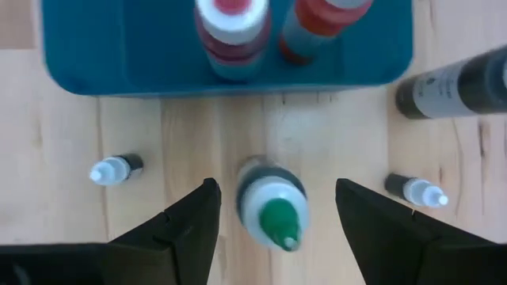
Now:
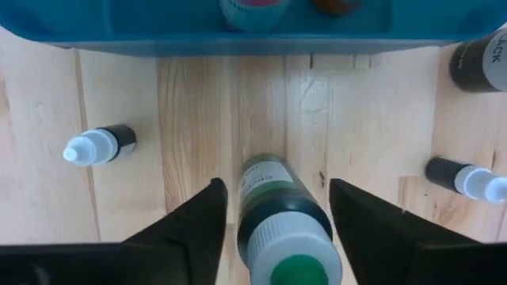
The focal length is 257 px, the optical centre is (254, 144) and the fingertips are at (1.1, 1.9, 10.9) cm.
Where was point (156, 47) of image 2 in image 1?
[162, 95]
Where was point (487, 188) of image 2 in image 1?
[424, 195]
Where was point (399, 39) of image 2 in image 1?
[345, 85]
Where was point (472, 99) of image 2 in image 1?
[416, 125]
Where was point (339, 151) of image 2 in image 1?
[310, 170]
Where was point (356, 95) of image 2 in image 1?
[321, 125]
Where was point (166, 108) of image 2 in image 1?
[168, 139]
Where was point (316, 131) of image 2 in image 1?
[290, 153]
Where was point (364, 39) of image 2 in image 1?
[320, 85]
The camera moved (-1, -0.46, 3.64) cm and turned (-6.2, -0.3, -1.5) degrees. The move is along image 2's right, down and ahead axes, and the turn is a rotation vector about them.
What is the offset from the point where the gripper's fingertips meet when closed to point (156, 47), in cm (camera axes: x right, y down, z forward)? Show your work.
In image 1: (162, 95)
Lens distortion: small
Corrected for the turn = (162, 95) rotated by (6.2, 0.3, 1.5) degrees = (163, 63)
Shift in y = 63 - 47 = 16 px
Pixels from centre = 63 - 144 = -81 px
Depth = (focal length * move down - pixels from centre * move ahead) / shift = (257 * (-0.46) - (-81) * 3.64) / 16 = (-118.22 - (-294.84)) / 16 = 176.62 / 16 = 11.0 cm
Right of the camera = (x - centre x) * depth / focal length = (156 - 254) * 11.0 / 257 = -4.2 cm
Down from the camera = (y - centre y) * depth / focal length = (47 - 144) * 11.0 / 257 = -4.2 cm
From the fingertips = (right, down, depth) - fingertips = (-4.2, -4.2, 11.0) - (1.1, 1.9, 10.9) = (-5.3, -6.1, 0.1) cm
Between the fingers? no
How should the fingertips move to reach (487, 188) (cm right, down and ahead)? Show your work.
In image 1: (424, 195)
Lens distortion: small
Corrected for the turn = (424, 195) rotated by (6.2, 0.3, 1.5) degrees = (422, 171)
Shift in x = 422 - 487 = -65 px
Pixels from centre = 422 - 254 = 168 px
Depth = (focal length * move right - pixels from centre * move ahead) / shift = (257 * (-1) - 168 * 3.64) / (-65) = (-257 - 611.52) / (-65) = -868.52 / (-65) = 13.4 cm
Right of the camera ~ 12.3 cm
Down from the camera ~ 2.4 cm
From the fingertips = (right, down, depth) - fingertips = (12.3, 2.4, 13.4) - (1.1, 1.9, 10.9) = (11.2, 0.5, 2.5) cm
Between the fingers? no
